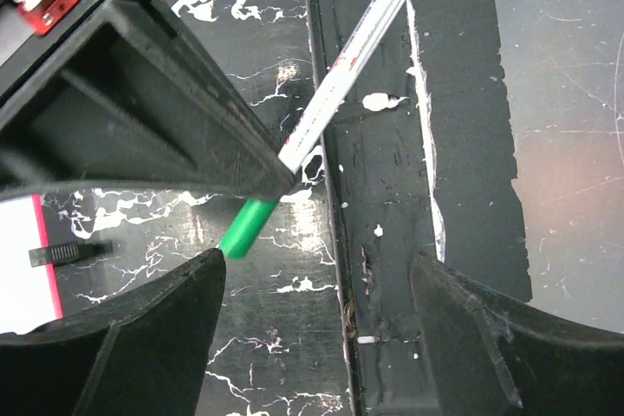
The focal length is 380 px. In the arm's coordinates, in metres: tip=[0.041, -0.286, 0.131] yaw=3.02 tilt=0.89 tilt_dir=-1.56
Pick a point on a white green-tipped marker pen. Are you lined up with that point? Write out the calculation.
White green-tipped marker pen: pixel (335, 86)
Spot straight below the gripper: (347, 237)
Gap right in the image ≈ 0.008 m (measured in the arm's xy plane; from this camera angle, the point appears left of the landing spot)
Gap up in the image ≈ 0.068 m
Image right, in the arm's axes = (cos(yaw), sin(yaw)) = (cos(3.02), sin(3.02)) = (-0.993, 0.121)
Image up, in the arm's axes = (-sin(yaw), cos(yaw)) = (-0.121, -0.993)
Move = gap right · image right + gap up · image up = 0.008 · (-0.993, 0.121) + 0.068 · (-0.121, -0.993) = (-0.016, -0.067) m
Target = tip + move = (0.041, -0.286) + (-0.016, -0.067) = (0.025, -0.353) m
Distance to move = √((-0.016)² + (-0.067)²) = 0.069 m
Lined up (within 0.02 m)? 0.069 ≥ 0.02, so no
